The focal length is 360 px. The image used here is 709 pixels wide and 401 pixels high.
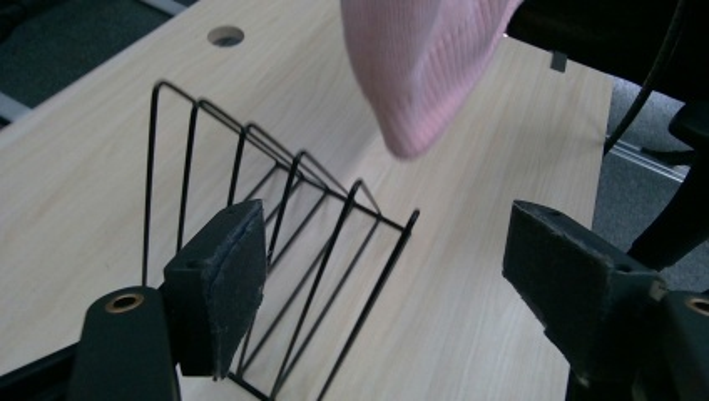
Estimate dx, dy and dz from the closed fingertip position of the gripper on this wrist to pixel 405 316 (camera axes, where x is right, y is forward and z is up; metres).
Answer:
(0.035, 0.209, -0.096)

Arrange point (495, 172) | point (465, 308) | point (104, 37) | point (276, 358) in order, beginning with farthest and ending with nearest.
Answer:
point (104, 37) > point (495, 172) > point (465, 308) > point (276, 358)

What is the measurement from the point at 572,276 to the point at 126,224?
37.7cm

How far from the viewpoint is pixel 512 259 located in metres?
0.10

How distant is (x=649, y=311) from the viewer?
6.6 cm

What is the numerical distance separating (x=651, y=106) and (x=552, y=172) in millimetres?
1474

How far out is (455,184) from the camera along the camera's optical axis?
15.89 inches

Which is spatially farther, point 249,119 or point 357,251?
point 249,119

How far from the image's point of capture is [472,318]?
12.90 inches

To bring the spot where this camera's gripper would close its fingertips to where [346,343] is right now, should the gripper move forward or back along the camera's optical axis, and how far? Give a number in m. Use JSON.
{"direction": "forward", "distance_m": 0.186}

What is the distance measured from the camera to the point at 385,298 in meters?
0.33

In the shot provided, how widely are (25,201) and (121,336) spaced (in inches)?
15.91

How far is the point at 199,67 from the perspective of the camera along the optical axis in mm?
467

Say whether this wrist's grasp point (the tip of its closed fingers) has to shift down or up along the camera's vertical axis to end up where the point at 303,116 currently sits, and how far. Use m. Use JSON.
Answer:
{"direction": "up", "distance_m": 0.110}

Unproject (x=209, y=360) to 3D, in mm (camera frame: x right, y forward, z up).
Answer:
(-28, 69, -30)

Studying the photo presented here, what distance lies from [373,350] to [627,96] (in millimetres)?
1650

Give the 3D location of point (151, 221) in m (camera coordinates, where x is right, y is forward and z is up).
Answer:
(-0.196, 0.348, -0.020)

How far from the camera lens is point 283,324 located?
12.16 inches

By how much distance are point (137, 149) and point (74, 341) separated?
19.8 cm

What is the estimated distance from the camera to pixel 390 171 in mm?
406

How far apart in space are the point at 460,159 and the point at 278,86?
24.4cm

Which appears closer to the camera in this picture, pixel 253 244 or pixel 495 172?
pixel 253 244

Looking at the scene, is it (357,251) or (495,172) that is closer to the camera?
(357,251)

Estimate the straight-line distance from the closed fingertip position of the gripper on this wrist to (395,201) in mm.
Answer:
274

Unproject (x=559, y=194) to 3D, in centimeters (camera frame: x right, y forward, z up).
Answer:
(23.2, 41.0, 0.7)

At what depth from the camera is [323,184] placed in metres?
0.39

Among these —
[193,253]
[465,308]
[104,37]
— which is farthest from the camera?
[104,37]
